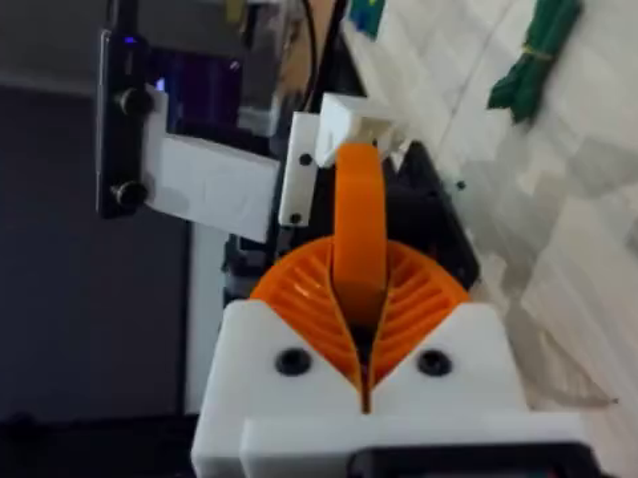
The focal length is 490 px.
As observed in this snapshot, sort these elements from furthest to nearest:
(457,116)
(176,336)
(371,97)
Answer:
(176,336) → (371,97) → (457,116)

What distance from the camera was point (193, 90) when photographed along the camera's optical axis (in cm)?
206.7

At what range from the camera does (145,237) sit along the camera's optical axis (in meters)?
1.765

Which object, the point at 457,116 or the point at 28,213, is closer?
the point at 457,116

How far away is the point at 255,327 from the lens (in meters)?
0.151

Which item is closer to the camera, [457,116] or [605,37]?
[605,37]

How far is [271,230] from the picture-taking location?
0.326 m

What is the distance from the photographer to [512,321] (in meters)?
0.383

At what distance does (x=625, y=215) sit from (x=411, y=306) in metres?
0.196

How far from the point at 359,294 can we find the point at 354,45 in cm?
77.4

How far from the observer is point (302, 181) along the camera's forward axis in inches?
11.72

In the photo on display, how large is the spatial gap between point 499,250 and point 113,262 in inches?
60.96

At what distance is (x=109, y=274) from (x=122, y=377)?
349mm

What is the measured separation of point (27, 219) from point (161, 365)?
2.229 ft

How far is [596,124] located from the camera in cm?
30.9

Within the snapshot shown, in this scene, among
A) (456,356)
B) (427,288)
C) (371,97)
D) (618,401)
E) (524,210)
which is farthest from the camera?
(371,97)

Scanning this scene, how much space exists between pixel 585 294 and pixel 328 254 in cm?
21.6

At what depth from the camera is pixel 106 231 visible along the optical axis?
5.725 feet

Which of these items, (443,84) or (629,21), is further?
(443,84)

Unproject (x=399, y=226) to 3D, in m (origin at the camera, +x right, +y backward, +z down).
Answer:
(0.078, -0.465, -0.012)

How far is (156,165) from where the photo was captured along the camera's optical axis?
13.59 inches

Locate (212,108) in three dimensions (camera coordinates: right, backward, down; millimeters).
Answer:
(-452, -2095, -558)

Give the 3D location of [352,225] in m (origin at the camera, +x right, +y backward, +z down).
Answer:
(0.013, -0.179, -0.005)
